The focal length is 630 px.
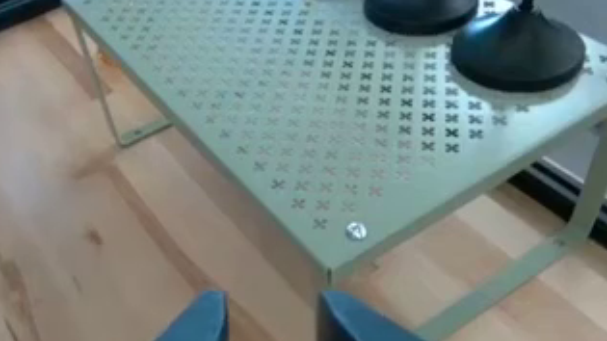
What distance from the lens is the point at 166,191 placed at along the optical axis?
0.495 meters

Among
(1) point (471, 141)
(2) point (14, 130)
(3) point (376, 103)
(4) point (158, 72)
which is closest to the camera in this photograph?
(1) point (471, 141)

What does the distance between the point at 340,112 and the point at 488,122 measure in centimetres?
7.3

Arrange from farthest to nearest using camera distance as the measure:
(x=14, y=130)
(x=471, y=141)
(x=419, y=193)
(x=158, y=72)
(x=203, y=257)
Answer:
1. (x=14, y=130)
2. (x=203, y=257)
3. (x=158, y=72)
4. (x=471, y=141)
5. (x=419, y=193)

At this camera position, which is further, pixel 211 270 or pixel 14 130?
pixel 14 130

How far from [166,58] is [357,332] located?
12.77 inches

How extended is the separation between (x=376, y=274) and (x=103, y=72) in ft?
1.176

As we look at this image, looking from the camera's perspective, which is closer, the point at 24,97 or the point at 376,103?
the point at 376,103

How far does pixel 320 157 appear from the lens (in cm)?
31.3

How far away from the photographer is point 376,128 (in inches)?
12.83

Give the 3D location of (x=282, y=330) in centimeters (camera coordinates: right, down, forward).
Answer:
(-1.4, 10.3, 39.9)

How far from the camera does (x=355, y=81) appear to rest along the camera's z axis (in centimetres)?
35.6

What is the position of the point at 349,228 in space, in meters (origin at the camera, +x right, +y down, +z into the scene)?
(0.019, 0.026, 0.279)

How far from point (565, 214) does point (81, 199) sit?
359mm

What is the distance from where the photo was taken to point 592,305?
1.335 feet

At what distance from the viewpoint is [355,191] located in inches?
11.63

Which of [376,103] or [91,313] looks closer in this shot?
[376,103]

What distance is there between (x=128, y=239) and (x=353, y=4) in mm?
229

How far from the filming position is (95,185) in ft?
1.646

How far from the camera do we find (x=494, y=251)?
17.35 inches

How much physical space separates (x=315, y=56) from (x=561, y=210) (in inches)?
8.29

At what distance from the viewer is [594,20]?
2.185 m

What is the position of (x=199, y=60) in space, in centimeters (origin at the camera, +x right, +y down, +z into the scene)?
(-6.4, -6.6, 38.1)
